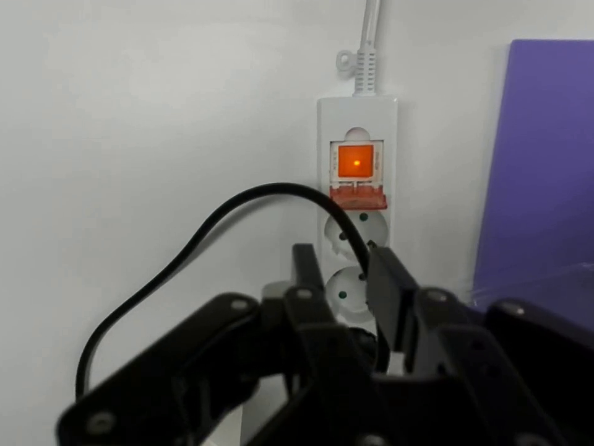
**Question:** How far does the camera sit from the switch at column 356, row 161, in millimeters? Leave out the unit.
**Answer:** 287

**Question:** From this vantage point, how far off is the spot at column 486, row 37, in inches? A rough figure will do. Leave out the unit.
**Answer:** 12

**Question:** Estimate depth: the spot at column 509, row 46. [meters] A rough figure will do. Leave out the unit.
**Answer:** 0.31

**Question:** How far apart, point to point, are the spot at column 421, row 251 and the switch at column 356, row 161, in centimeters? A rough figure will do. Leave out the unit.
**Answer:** 9

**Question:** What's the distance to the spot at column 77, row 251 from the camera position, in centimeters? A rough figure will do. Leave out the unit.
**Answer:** 35

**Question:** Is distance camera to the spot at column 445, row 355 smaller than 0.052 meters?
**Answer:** No

